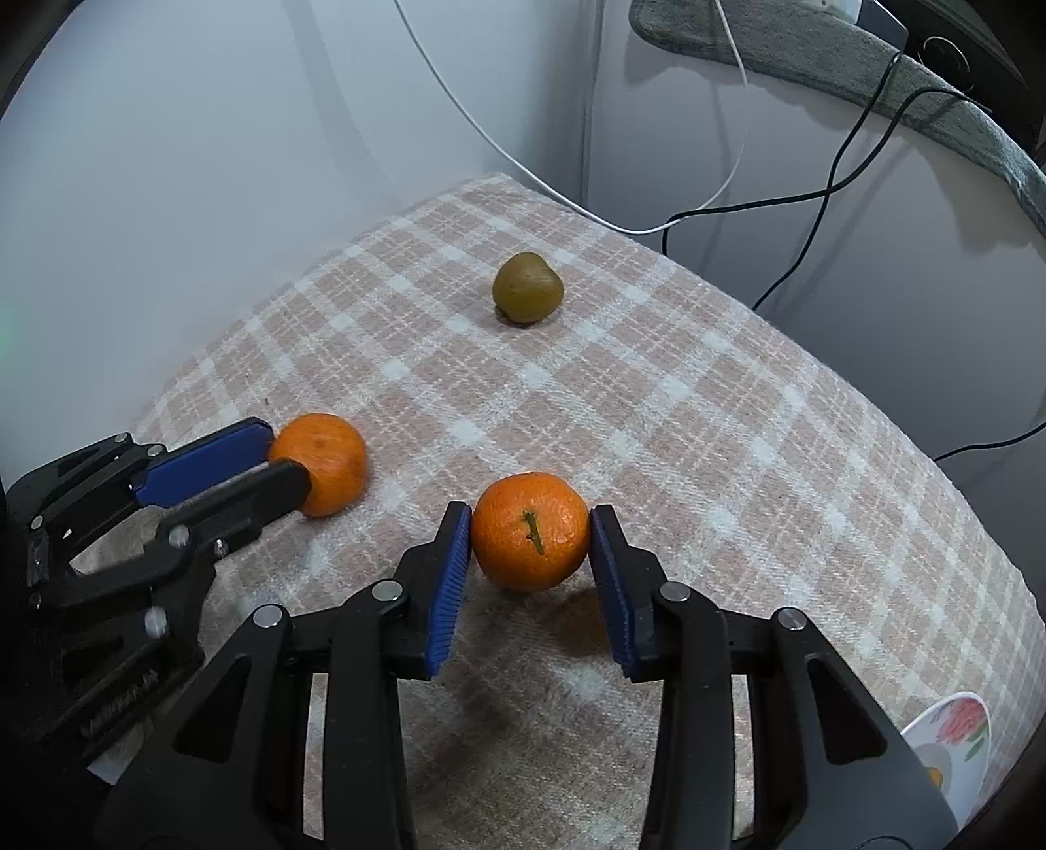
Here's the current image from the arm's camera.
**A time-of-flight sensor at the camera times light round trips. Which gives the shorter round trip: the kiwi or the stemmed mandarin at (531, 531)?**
The stemmed mandarin

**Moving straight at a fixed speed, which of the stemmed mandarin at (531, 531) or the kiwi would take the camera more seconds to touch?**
The kiwi

